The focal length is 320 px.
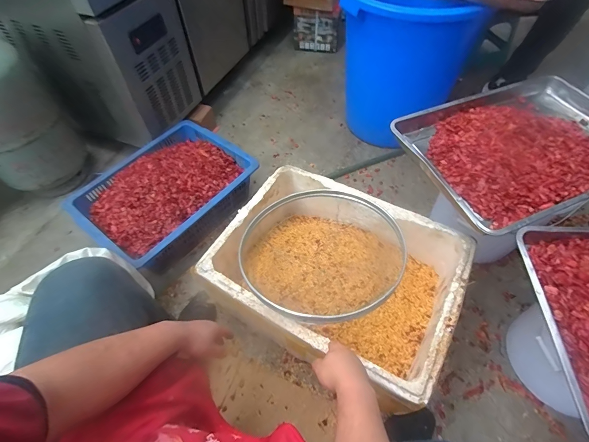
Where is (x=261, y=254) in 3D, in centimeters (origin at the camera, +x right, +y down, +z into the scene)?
(-10.0, 10.3, 96.9)

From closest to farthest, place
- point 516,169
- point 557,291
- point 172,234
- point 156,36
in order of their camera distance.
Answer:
point 557,291 → point 516,169 → point 172,234 → point 156,36

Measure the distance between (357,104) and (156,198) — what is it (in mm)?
1007

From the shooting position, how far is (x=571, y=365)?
0.525 meters

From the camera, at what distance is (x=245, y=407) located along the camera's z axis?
866 millimetres

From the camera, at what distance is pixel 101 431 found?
0.428 m

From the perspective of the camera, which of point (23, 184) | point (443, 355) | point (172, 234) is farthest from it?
point (23, 184)

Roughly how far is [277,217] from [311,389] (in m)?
0.535

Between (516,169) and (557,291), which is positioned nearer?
(557,291)

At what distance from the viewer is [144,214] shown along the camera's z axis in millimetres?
1019

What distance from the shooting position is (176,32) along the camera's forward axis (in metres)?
1.163

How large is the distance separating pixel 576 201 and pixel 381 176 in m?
0.713

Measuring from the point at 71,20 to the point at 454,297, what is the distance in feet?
4.912

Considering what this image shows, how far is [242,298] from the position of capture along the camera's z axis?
75.7 cm

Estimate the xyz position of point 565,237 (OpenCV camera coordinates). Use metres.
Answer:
(0.556, 0.033, 0.652)

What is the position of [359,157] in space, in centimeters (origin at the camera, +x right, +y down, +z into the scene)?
(28.3, -27.9, 138.9)

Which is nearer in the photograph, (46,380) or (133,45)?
(46,380)

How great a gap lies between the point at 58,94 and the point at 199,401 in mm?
1140

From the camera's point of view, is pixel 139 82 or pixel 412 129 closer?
pixel 412 129

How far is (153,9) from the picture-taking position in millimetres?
1041

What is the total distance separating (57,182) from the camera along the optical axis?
4.122 ft

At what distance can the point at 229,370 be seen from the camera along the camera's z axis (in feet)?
3.030

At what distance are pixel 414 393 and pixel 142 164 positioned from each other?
106.9 centimetres
